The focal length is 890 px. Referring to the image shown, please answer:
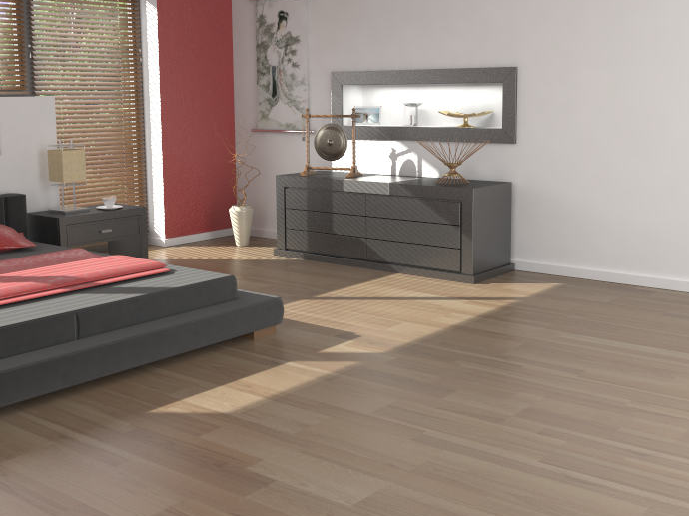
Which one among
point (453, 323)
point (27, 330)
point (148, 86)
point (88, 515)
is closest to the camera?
point (88, 515)

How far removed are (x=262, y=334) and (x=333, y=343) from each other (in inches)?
14.7

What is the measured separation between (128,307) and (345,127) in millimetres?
3248

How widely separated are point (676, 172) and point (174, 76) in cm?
388

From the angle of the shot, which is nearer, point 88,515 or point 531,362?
point 88,515

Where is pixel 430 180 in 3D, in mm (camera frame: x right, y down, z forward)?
(595, -537, 6076)

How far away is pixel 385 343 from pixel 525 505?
1.74 m

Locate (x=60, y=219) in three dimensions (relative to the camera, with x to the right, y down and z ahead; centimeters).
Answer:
(-183, -25, 572)

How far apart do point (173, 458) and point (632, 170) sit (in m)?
3.60

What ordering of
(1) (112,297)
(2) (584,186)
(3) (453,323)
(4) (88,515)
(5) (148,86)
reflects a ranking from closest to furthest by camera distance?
(4) (88,515) → (1) (112,297) → (3) (453,323) → (2) (584,186) → (5) (148,86)

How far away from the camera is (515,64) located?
229 inches

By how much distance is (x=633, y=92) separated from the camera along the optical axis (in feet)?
17.5

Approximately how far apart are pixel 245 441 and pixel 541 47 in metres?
3.63

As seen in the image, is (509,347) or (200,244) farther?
(200,244)

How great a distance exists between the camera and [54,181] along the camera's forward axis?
594 cm

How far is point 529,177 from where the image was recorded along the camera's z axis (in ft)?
19.3

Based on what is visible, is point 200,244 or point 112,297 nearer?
point 112,297

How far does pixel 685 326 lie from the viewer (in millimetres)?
4550

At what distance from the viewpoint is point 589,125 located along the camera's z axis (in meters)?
5.56

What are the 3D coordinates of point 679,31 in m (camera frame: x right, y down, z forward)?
(1.97, -1.33, 5.12)

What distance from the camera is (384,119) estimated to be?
6.86 metres

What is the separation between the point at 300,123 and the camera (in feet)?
23.2

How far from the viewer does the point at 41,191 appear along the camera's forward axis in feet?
20.0
